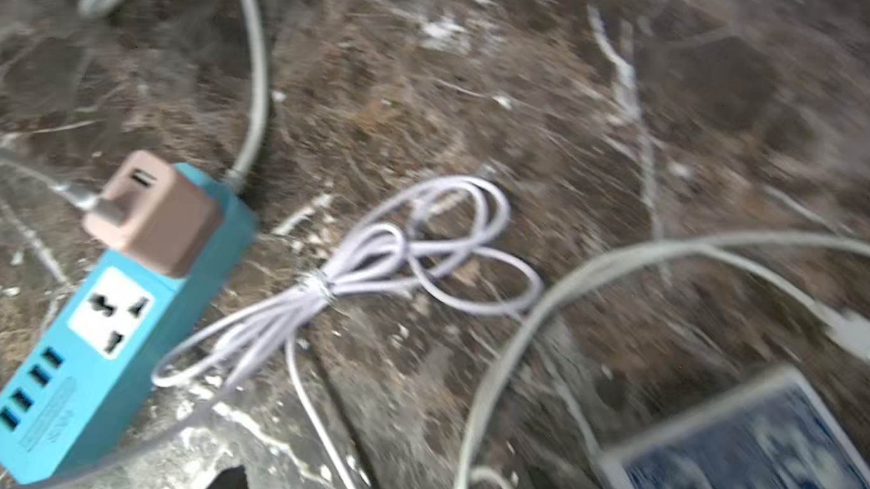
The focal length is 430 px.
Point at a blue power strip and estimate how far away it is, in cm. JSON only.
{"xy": [61, 414], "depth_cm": 20.0}
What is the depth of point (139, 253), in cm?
18.1
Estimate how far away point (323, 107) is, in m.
0.27
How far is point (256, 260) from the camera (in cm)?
24.5
